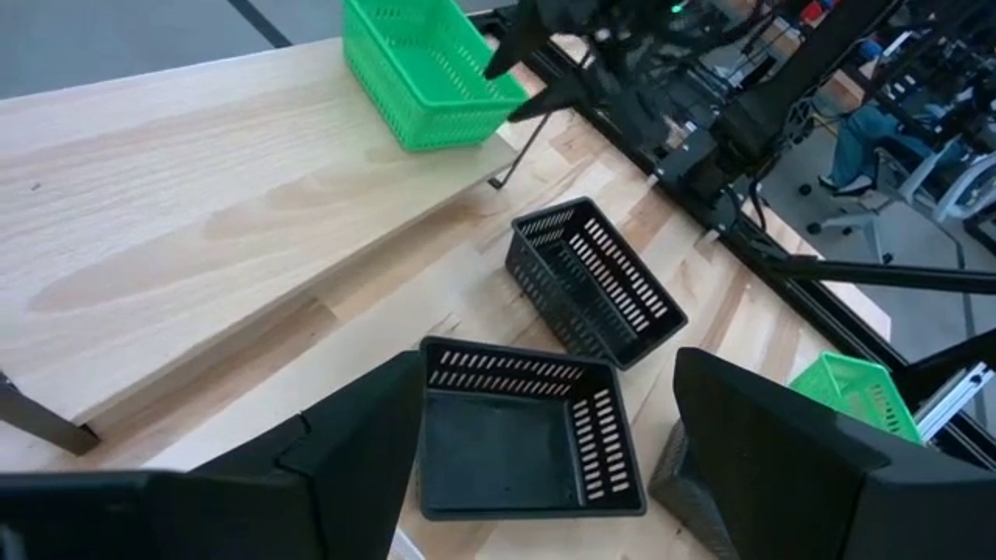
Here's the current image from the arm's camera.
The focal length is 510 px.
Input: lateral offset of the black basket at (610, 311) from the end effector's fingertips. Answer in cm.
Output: 9.6 centimeters to the right
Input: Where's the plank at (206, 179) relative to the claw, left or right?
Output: left
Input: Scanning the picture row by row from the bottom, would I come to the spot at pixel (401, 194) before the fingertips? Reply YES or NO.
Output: NO
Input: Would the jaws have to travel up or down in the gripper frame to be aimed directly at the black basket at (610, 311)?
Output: down
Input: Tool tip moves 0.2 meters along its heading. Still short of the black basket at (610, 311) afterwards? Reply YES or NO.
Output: YES
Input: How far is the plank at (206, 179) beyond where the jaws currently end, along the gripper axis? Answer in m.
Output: 0.239 meters
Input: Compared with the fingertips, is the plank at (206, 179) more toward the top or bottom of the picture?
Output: top
